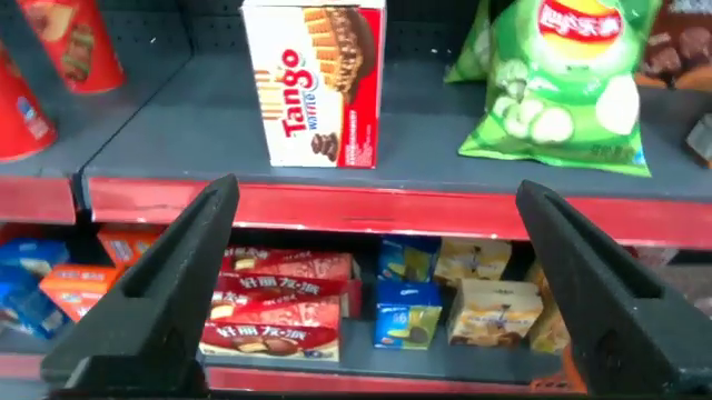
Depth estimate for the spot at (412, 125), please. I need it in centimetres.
39.8
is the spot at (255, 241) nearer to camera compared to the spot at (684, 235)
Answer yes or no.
no
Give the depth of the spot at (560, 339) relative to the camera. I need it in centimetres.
65.1
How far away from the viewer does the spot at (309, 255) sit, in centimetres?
66.6
